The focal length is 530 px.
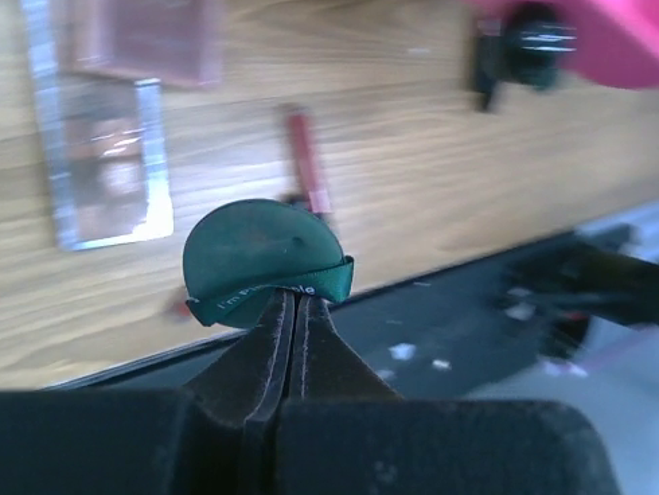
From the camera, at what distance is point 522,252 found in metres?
0.475

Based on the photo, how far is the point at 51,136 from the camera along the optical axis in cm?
24.6

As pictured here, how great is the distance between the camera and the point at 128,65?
24.0 cm

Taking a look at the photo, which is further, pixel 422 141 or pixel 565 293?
pixel 565 293

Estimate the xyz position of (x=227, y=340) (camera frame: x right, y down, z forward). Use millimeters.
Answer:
(-64, 59, 333)

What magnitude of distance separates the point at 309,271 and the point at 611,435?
65.0cm

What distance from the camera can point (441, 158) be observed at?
395 millimetres

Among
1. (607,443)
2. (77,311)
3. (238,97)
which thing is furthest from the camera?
(607,443)

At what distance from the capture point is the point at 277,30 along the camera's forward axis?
30.2 centimetres

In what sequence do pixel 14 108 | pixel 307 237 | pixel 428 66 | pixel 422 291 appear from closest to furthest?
1. pixel 307 237
2. pixel 14 108
3. pixel 428 66
4. pixel 422 291

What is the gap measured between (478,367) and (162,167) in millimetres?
330

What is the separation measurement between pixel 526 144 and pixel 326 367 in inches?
15.98

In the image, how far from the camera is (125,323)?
293 mm

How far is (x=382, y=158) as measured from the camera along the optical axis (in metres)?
0.365

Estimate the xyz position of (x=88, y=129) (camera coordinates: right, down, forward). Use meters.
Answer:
(-0.117, -0.057, 0.252)

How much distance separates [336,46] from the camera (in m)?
0.326

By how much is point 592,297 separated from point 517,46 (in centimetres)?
34.4

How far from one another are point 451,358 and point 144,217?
0.941ft

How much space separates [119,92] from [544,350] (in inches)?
17.84

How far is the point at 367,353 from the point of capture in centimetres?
39.8

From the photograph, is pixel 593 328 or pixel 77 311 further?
pixel 593 328

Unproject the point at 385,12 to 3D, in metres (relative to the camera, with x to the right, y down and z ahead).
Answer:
(0.036, -0.153, 0.339)
